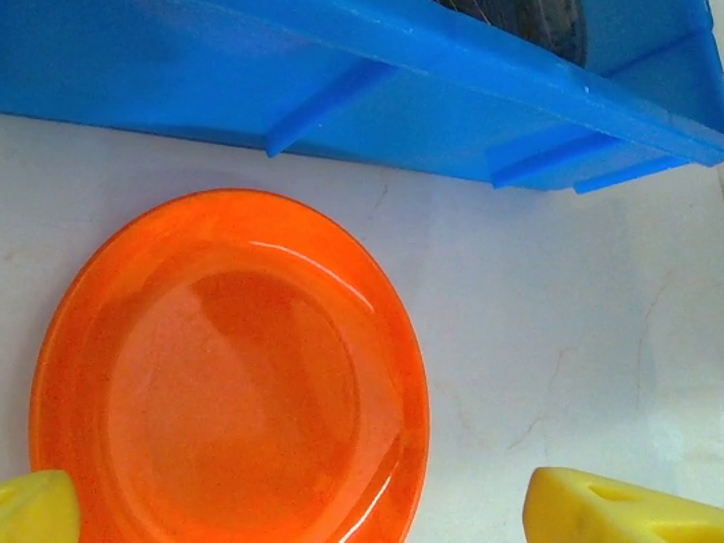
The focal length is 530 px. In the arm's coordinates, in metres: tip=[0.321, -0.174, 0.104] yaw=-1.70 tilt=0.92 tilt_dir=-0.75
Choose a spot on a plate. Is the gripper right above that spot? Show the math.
Plate: at (230, 408)
Where the gripper would land: (133, 475)
Error right in the picture ≈ 0.033 m
Error up in the picture ≈ 0.020 m
Picture right, in the arm's axes = (cos(yaw), sin(yaw)) = (cos(-1.70), sin(-1.70)) = (-0.129, -0.992)
Picture up, in the arm's axes = (-sin(yaw), cos(yaw)) = (0.992, -0.129)
Move = error right * picture right + error up * picture up = 0.033 * (-0.129, -0.992) + 0.020 * (0.992, -0.129) = (0.016, -0.035) m
Target = tip + move = (0.321, -0.174) + (0.016, -0.035) = (0.337, -0.209) m
Length of the move = sqrt(0.016^2 + (-0.035)^2) = 0.038 m
Lined up (within 0.02 m)? 0.038 >= 0.02, so no
